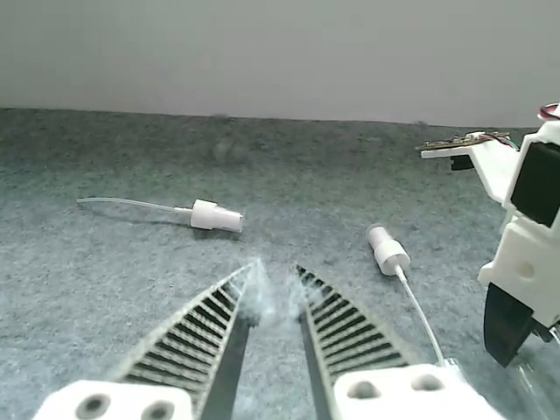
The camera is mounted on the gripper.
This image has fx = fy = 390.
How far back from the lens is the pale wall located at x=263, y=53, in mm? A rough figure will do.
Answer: 434 mm
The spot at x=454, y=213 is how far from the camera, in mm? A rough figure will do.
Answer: 368 mm
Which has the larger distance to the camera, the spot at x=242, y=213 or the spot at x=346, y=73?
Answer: The spot at x=346, y=73
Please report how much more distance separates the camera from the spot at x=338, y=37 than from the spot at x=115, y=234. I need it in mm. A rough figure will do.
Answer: 103 mm
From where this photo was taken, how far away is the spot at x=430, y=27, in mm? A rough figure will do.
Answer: 421 mm
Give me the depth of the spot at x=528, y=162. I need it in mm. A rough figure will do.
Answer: 170 mm
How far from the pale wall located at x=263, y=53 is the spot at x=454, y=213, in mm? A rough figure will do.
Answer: 259 mm
